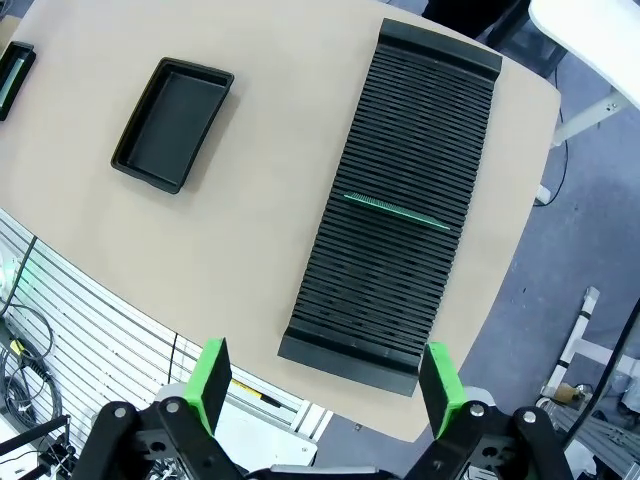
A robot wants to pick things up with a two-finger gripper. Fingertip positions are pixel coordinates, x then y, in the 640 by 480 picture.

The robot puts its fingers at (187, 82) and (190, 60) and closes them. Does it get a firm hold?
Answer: Yes

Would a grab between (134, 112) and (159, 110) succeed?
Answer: Yes

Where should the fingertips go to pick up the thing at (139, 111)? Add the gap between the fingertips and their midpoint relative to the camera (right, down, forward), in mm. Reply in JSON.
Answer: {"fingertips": [[134, 184], [144, 162]], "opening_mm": 36, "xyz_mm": [-278, -115, 494]}

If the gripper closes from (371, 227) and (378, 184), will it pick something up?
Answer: Yes

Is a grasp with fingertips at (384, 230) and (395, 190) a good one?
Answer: Yes

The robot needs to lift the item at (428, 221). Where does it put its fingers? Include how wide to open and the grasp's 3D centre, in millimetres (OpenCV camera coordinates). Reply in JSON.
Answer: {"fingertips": [[391, 222], [397, 200]], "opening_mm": 30, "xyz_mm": [96, -47, 452]}

